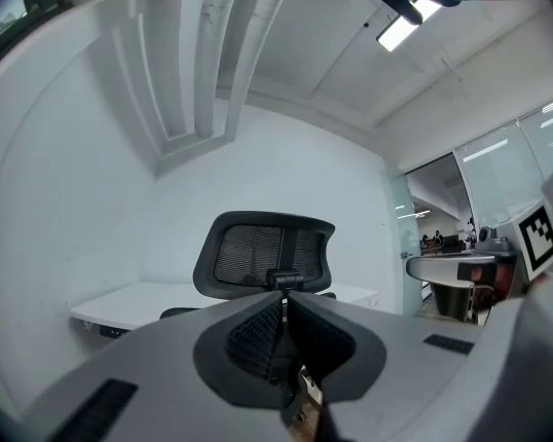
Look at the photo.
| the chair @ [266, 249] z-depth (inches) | 12.3 |
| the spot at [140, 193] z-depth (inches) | 32.3 |
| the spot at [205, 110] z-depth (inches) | 34.3 |
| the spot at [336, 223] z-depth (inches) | 56.1 |
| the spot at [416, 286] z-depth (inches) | 70.6 |
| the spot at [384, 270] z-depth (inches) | 62.1 |
